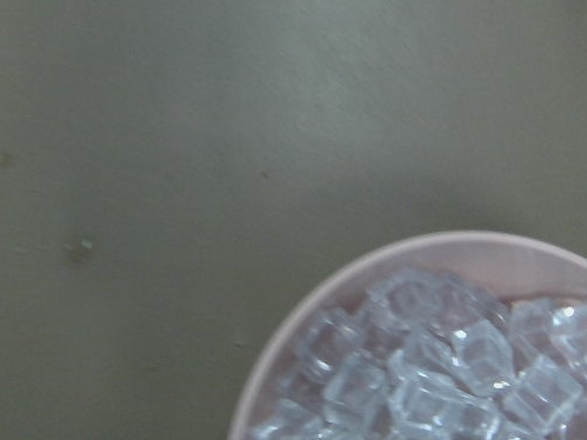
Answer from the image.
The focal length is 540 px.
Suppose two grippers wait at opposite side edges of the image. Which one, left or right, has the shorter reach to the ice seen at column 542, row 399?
Right
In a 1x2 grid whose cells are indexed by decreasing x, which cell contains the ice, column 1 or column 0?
Column 0
